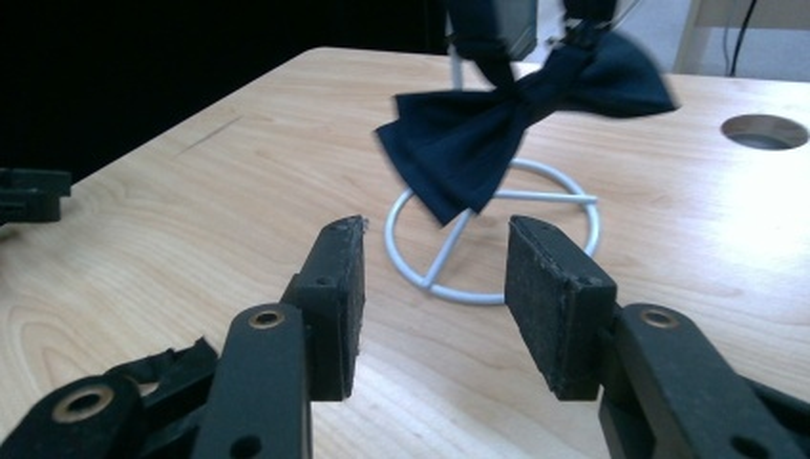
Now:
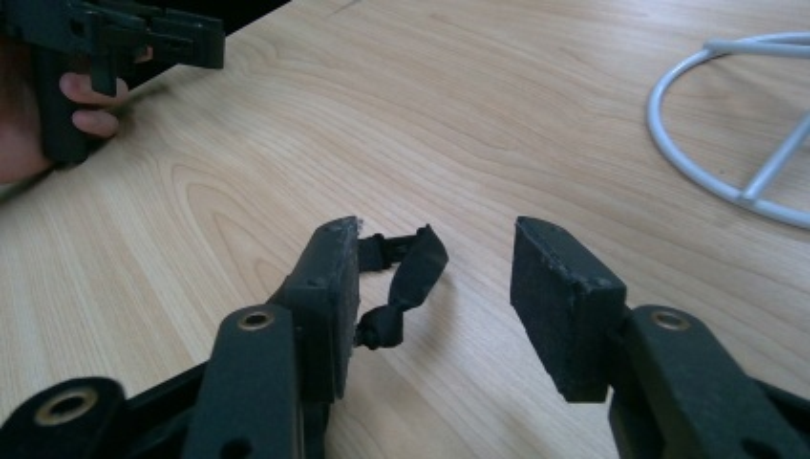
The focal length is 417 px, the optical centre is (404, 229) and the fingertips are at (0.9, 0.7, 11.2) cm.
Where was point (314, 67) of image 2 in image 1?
[155, 204]
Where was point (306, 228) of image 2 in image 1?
[123, 349]
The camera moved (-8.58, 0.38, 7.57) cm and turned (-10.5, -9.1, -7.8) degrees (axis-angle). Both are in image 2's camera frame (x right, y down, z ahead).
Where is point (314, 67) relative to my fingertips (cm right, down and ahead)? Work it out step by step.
Same point in image 1: (155, 204)
Lens distortion: small
With the camera's turn undone = (155, 204) rotated by (10.5, 9.1, 7.8) degrees = (241, 102)
Shift in x = 241 - 314 = -73 px
Pixels from centre = 241 - 404 = -163 px
Depth = (focal length * move right - pixels from centre * move ahead) / shift = (417 * (-8.58) - (-163) * 7.57) / (-73) = (-3577.86 - (-1233.91)) / (-73) = -2343.95 / (-73) = 32.1 cm
Right of the camera = (x - centre x) * depth / focal length = (314 - 404) * 32.1 / 417 = -6.9 cm
Down from the camera = (y - centre y) * depth / focal length = (67 - 229) * 32.1 / 417 = -12.5 cm
From the fingertips = (right, down, depth) - fingertips = (-6.9, -12.5, 32.1) - (0.9, 0.7, 11.2) = (-7.8, -13.2, 20.9) cm
If I closed now, would that point be between the fingertips? no
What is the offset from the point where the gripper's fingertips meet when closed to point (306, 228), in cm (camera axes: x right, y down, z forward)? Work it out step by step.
Same point in image 1: (123, 349)
Lens distortion: small
With the camera's turn undone = (123, 349) rotated by (10.5, 9.1, 7.8) degrees = (209, 233)
Shift in x = 209 - 306 = -97 px
Pixels from centre = 209 - 404 = -195 px
Depth = (focal length * move right - pixels from centre * move ahead) / shift = (417 * (-8.58) - (-195) * 7.57) / (-97) = (-3577.86 - (-1476.15)) / (-97) = -2101.71 / (-97) = 21.7 cm
Right of the camera = (x - centre x) * depth / focal length = (306 - 404) * 21.7 / 417 = -5.1 cm
Down from the camera = (y - centre y) * depth / focal length = (228 - 229) * 21.7 / 417 = -0.1 cm
From the fingertips = (right, down, depth) - fingertips = (-5.1, -0.1, 21.7) - (0.9, 0.7, 11.2) = (-6.0, -0.8, 10.5) cm
If I closed now, would that point be between the fingertips? no
